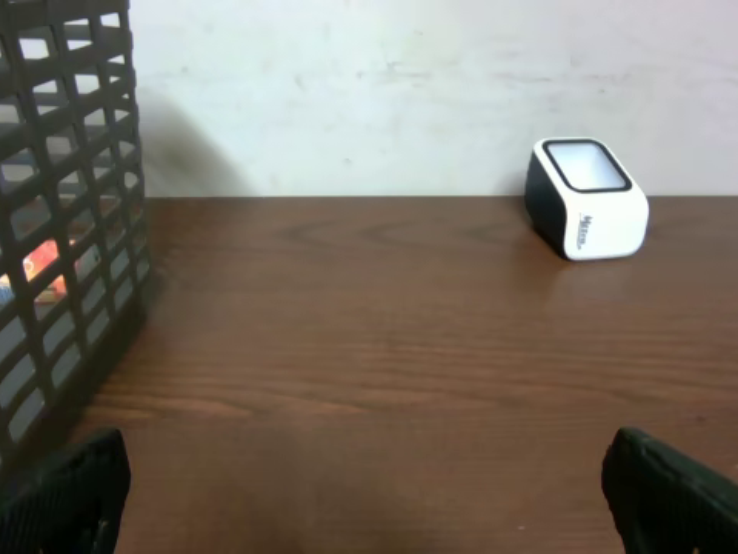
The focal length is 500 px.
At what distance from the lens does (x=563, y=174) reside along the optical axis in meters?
0.488

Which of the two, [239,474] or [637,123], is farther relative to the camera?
[637,123]

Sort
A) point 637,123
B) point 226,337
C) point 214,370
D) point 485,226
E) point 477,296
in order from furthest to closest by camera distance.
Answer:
1. point 637,123
2. point 485,226
3. point 477,296
4. point 226,337
5. point 214,370

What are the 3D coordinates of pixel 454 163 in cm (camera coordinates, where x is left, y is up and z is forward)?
(-10.3, 13.7, 60.9)

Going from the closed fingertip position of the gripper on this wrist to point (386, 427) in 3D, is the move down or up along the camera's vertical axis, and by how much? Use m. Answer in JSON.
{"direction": "down", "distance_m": 0.060}

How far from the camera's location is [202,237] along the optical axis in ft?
1.693

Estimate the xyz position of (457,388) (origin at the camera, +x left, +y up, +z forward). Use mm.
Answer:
(-60, -76, 342)

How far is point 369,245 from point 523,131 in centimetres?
24.3

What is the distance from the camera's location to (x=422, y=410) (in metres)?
0.325

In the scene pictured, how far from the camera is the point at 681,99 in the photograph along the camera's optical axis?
583mm

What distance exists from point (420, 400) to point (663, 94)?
0.491 metres

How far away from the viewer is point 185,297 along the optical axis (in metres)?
0.426

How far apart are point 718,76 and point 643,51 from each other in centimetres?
10.2

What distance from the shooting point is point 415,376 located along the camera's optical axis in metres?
0.352

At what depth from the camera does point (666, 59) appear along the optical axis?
0.557 m

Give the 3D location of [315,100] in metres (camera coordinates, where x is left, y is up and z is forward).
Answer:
(0.060, 0.198, 0.561)

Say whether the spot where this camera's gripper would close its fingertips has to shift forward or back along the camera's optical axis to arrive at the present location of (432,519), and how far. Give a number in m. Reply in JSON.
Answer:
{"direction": "forward", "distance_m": 0.166}

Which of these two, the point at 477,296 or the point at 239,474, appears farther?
the point at 477,296

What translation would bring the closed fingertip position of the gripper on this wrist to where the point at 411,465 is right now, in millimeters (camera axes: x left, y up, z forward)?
(-26, -75, 193)

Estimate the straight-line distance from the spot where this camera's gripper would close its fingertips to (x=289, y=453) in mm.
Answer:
215

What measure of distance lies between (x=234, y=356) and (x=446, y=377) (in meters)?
0.154

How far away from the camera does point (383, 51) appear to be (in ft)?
1.764

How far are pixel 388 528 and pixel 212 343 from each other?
0.192 m

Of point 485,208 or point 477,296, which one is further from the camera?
point 485,208

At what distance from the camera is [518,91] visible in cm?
56.6

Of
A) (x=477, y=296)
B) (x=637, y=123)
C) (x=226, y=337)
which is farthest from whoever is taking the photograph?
(x=637, y=123)

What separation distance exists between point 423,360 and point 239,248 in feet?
0.768
